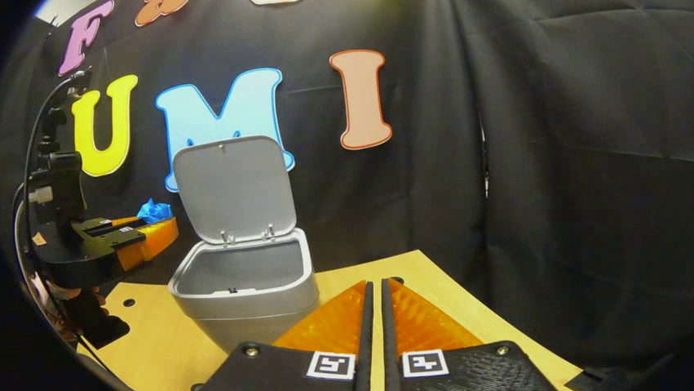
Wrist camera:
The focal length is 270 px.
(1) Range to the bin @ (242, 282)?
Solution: 468 mm.
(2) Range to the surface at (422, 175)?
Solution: 749 mm.
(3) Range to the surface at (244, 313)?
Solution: 272 mm.
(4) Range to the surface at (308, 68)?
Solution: 578 mm.
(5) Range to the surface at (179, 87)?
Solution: 513 mm.
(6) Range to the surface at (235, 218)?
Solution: 426 mm.
